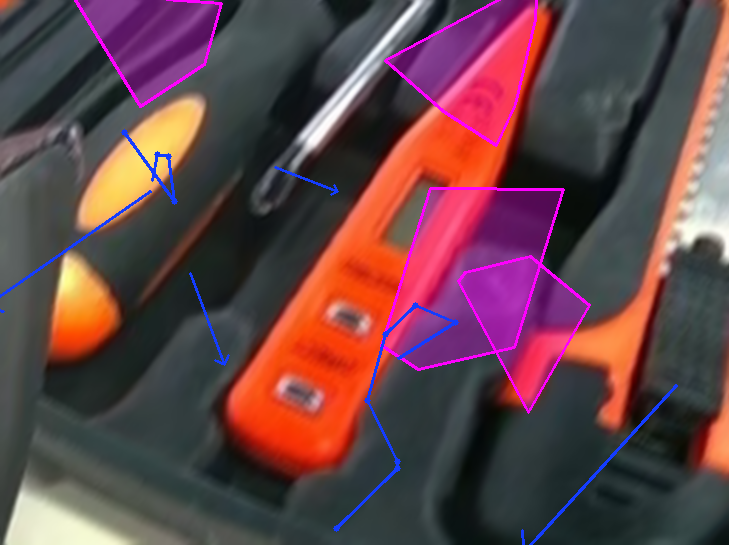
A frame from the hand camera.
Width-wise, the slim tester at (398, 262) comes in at 1.8 cm.
